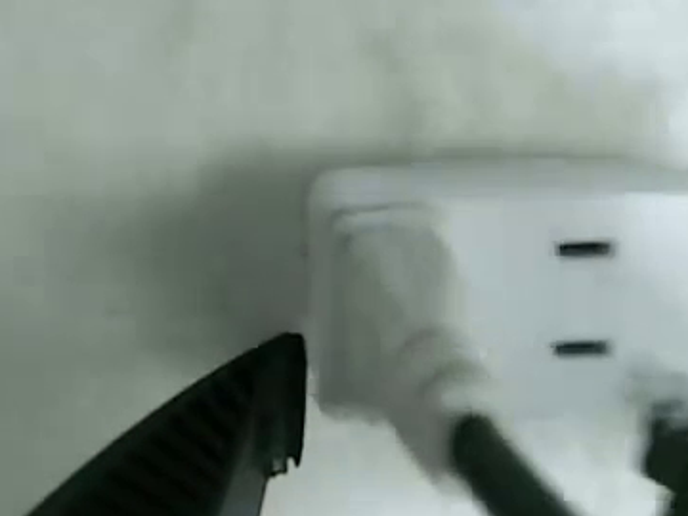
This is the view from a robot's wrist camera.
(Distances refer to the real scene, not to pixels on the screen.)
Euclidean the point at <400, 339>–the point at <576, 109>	4.3 centimeters.
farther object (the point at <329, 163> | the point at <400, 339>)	The point at <329, 163>.
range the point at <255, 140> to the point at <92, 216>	2.4 centimeters.
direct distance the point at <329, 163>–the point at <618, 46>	4.0 centimeters.
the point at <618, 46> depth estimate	11.1 centimeters.
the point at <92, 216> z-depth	11.8 centimeters.
